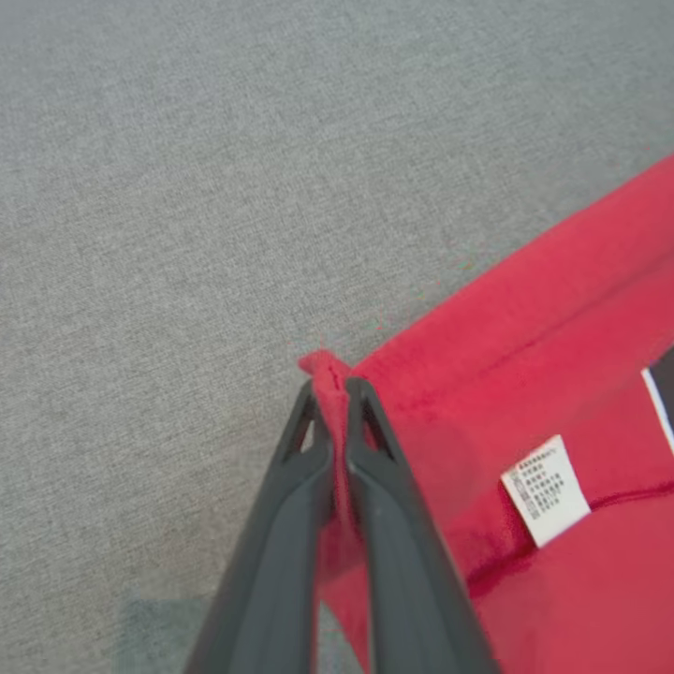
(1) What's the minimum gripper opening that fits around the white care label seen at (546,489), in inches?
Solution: 1.0 inches
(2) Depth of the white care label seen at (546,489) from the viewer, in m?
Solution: 0.162 meters
